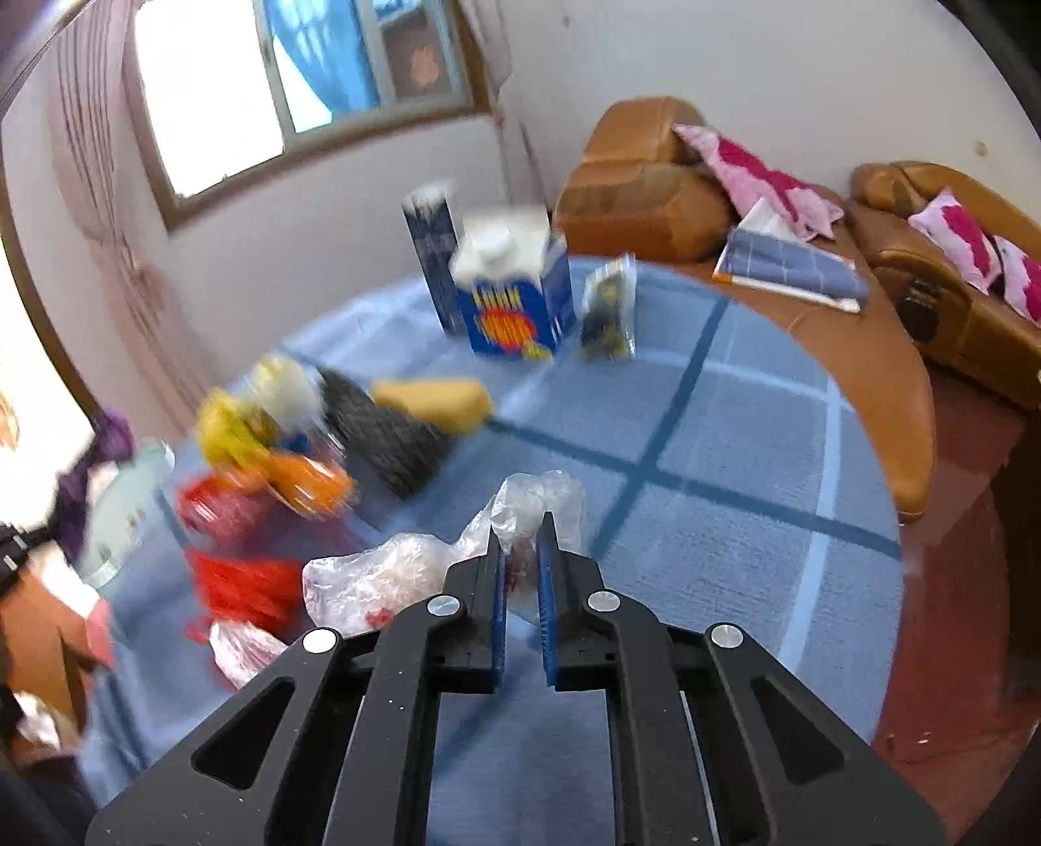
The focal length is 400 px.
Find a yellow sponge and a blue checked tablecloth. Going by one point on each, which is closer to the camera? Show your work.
Yellow sponge: pixel (436, 404), depth ~ 24.7 cm
Blue checked tablecloth: pixel (716, 554), depth ~ 16.7 cm
Compare the depths: 16.7 < 24.7
Closer: blue checked tablecloth
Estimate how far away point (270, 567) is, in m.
0.174
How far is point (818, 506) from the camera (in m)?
0.163
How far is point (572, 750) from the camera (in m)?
0.117
